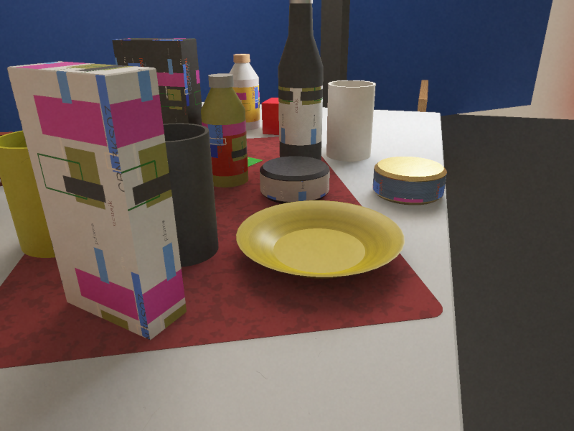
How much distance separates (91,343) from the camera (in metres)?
0.308

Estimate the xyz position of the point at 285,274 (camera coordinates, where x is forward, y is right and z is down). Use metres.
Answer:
(0.384, -0.002, 0.051)

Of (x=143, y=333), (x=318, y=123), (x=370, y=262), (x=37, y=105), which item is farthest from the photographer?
(x=318, y=123)

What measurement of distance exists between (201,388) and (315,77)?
42.5 cm

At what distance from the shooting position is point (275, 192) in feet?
1.708

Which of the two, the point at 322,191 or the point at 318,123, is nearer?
the point at 322,191

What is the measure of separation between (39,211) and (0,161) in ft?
0.169

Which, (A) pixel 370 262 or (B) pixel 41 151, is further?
(A) pixel 370 262

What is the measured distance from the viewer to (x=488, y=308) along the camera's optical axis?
1.642 meters

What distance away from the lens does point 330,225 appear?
457 mm

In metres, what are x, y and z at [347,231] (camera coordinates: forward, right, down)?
(0.447, 0.060, 0.016)

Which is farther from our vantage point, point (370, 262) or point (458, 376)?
point (370, 262)

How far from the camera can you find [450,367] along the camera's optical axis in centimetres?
28.4

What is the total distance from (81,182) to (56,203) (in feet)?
0.129

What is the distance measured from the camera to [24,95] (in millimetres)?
279

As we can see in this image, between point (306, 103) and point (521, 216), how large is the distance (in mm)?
2158

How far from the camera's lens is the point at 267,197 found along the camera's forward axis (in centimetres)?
53.1

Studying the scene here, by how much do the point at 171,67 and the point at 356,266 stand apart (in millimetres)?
332

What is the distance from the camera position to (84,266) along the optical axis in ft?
1.040

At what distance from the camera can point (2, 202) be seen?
54.0 centimetres

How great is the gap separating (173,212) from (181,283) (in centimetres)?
5.6

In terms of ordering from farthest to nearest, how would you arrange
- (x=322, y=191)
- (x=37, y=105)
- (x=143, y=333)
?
(x=322, y=191)
(x=143, y=333)
(x=37, y=105)

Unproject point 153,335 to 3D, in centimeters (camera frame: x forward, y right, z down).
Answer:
(31.0, -9.2, 8.3)
